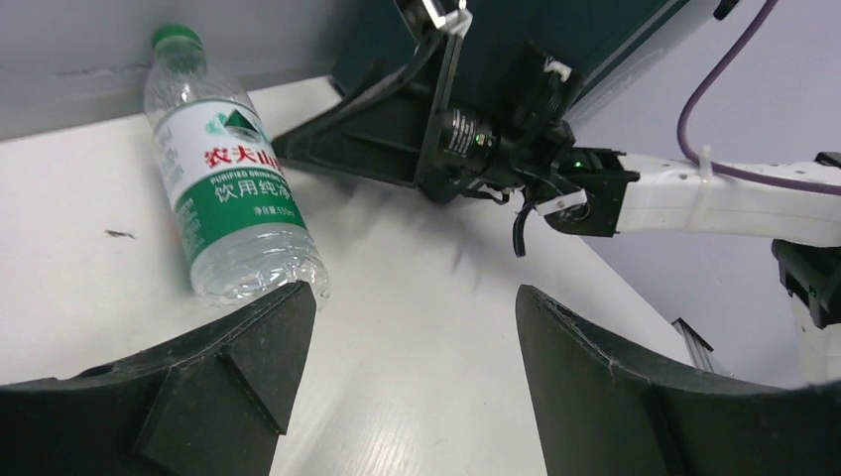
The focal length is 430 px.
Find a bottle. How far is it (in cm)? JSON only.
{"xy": [246, 240], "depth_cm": 20.6}
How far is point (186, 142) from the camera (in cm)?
22.2
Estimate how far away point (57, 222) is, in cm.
20.8
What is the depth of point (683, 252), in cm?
78.2
